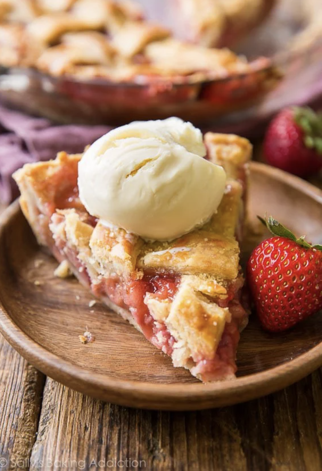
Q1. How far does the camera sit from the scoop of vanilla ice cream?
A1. About 13 inches from the camera.

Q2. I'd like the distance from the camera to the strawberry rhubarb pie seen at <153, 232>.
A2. Looks like 13 inches.

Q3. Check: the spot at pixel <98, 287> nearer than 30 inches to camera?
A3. Yes

